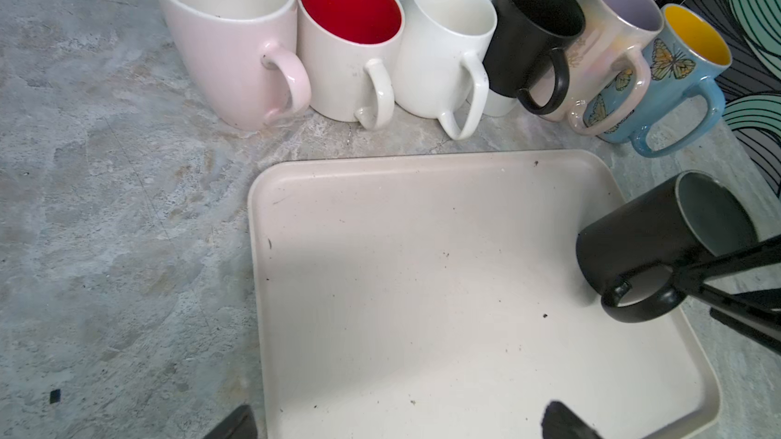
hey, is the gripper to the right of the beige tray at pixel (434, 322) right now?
nope
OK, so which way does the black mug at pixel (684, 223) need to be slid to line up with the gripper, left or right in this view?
left
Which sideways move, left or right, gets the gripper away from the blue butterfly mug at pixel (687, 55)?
left
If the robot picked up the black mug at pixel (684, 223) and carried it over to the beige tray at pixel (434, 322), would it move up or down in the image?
down
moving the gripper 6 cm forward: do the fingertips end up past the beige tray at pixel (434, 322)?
nope
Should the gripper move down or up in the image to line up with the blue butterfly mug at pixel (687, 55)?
up
